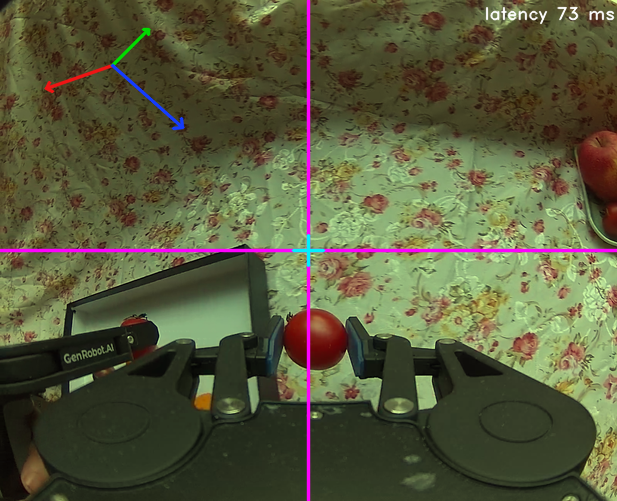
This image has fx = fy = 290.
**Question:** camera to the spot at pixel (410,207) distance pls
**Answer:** 0.258m

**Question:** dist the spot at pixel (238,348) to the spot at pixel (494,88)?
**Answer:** 0.328m

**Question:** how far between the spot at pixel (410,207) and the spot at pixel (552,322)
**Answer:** 0.167m

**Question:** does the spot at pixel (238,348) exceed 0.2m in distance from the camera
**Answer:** no

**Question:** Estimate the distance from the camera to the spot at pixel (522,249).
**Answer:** 0.206m

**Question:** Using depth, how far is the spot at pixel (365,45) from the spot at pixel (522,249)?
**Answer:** 0.265m

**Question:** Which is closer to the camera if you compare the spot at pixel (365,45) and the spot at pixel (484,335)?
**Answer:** the spot at pixel (484,335)

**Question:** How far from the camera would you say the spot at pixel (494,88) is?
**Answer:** 0.227m

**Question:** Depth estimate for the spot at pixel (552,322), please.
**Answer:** 0.170m

